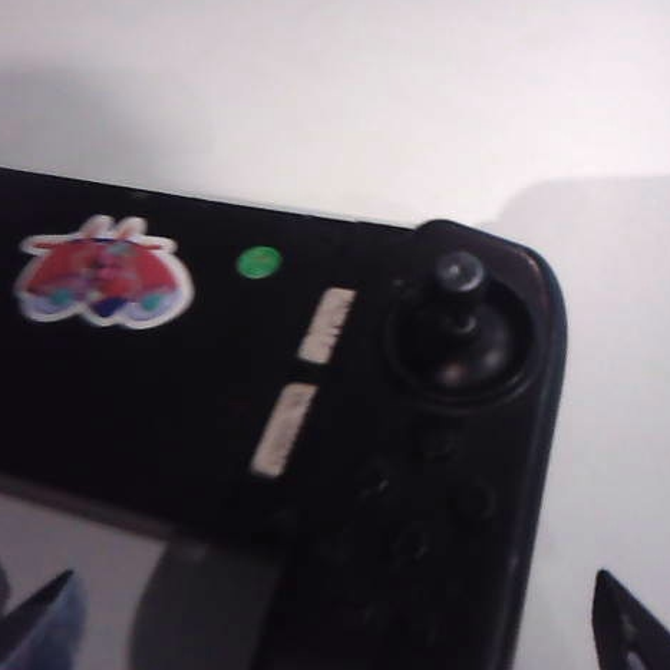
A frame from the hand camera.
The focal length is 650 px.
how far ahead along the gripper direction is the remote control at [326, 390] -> 4.0 cm
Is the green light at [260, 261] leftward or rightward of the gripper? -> left
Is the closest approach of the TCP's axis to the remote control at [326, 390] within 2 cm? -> yes
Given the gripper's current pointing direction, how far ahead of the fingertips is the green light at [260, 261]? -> 7.4 cm
